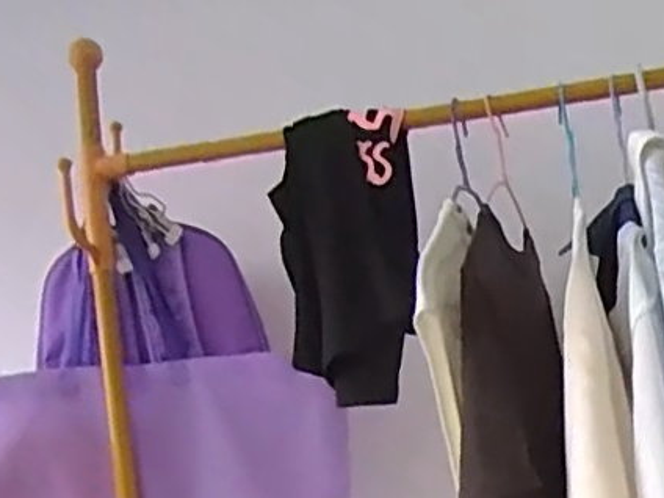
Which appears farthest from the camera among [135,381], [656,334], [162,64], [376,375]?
[162,64]

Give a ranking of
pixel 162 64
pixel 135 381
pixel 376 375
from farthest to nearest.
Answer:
pixel 162 64, pixel 135 381, pixel 376 375

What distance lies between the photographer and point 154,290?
0.99 meters

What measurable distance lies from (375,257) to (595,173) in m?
0.23

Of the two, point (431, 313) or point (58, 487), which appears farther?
point (58, 487)

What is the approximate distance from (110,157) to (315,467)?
395 mm

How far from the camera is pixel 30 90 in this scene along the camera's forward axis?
0.90 meters

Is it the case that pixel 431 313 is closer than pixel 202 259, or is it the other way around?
pixel 431 313

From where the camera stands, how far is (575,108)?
86.8 cm

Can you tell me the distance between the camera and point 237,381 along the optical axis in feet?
3.04

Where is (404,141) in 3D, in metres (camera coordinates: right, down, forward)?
(0.072, -0.106, 0.886)

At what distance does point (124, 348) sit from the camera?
37.96 inches

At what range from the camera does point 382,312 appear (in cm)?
85.6

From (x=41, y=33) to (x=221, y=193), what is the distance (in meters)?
0.24

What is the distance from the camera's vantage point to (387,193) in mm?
882

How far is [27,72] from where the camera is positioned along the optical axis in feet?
2.95

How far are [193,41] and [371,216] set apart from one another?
0.41 metres

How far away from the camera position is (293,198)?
3.031 feet

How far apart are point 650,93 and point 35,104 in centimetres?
60.7

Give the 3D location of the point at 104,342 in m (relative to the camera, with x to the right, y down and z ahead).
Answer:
(-0.239, 0.098, 0.942)

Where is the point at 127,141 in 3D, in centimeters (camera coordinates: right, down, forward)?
(-23.7, -12.5, 104.4)

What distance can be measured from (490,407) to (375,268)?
23.1 centimetres

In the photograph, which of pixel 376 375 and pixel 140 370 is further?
pixel 140 370
